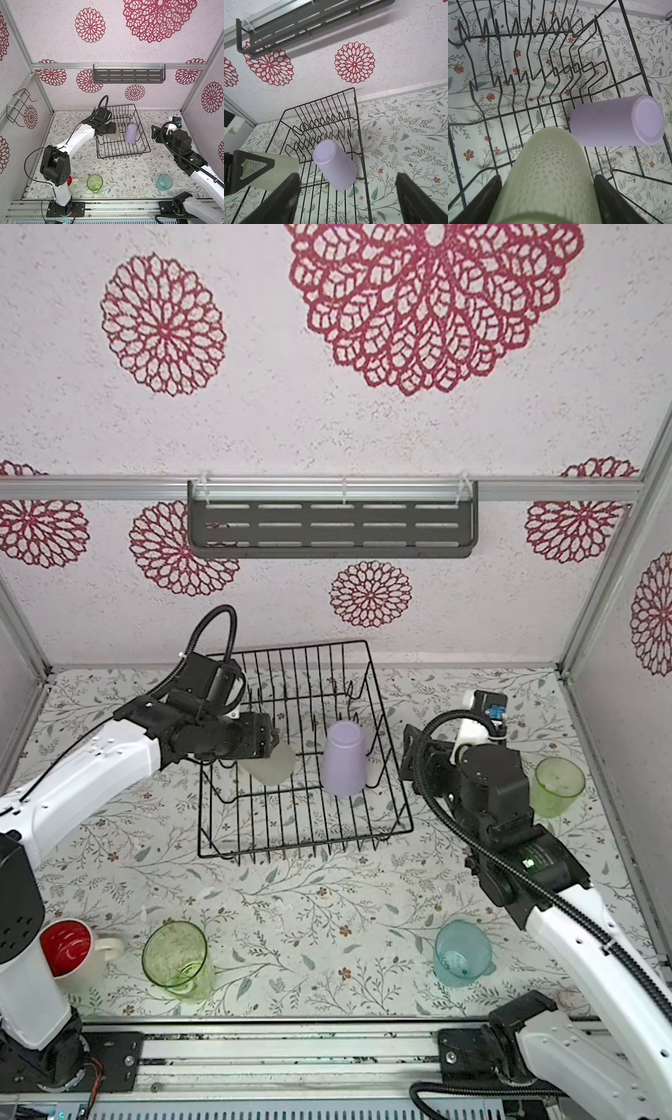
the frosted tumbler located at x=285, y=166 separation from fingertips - 28 cm
